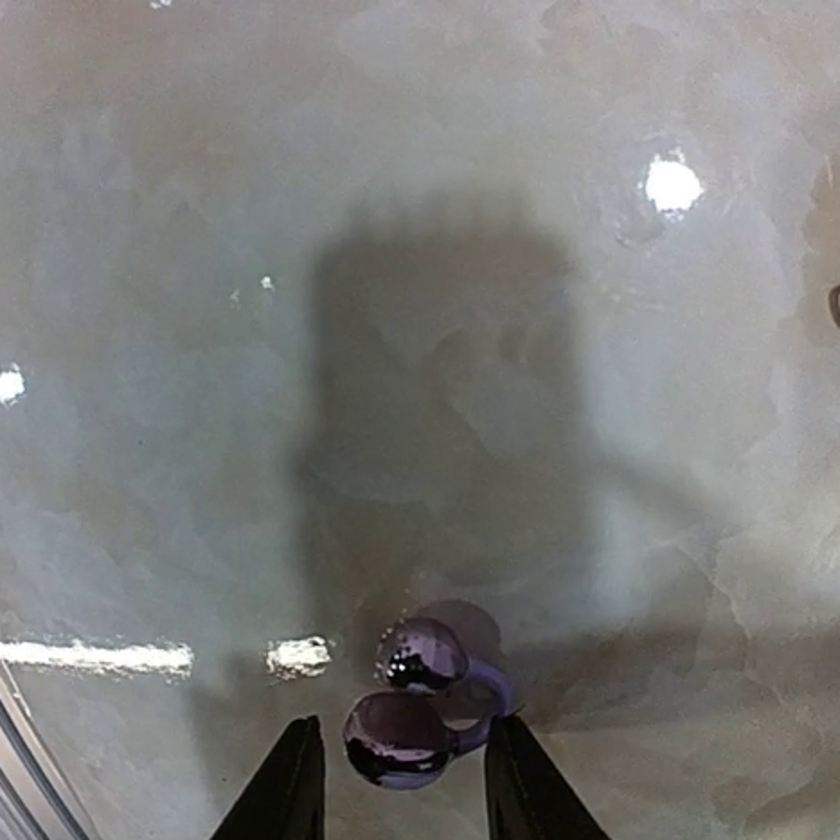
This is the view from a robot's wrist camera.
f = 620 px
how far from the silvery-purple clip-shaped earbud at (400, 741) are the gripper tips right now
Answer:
Looks like 9 mm.
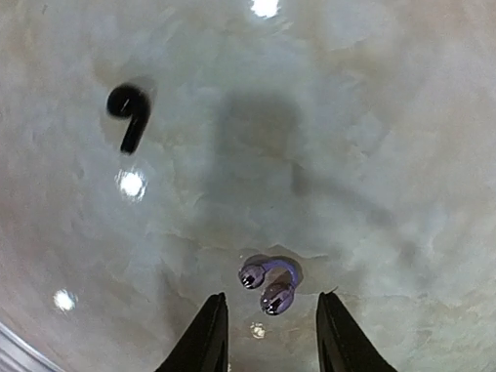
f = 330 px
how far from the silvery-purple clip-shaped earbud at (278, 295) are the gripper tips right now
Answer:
Looks like 68 mm.
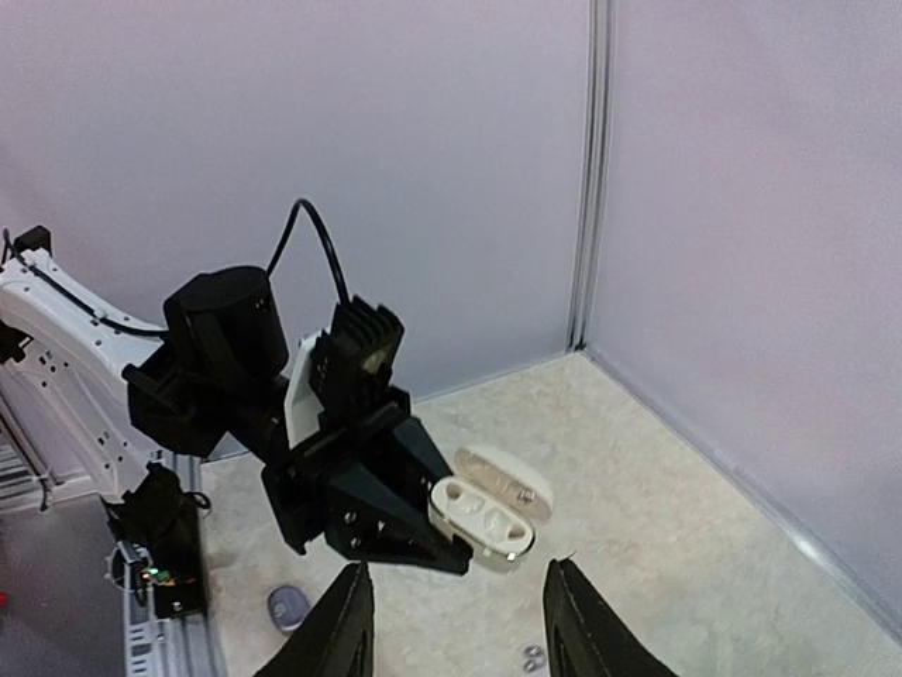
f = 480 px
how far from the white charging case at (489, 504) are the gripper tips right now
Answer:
Looks like 113 mm.
